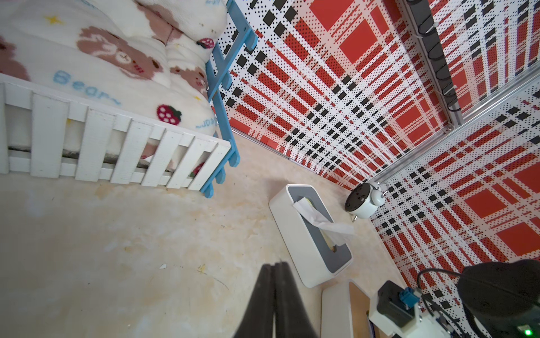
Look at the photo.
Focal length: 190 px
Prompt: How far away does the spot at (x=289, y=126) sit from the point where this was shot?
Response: 61.2 centimetres.

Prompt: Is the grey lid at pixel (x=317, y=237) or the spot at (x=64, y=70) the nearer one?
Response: The spot at (x=64, y=70).

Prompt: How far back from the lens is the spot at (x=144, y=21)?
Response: 30.2 centimetres.

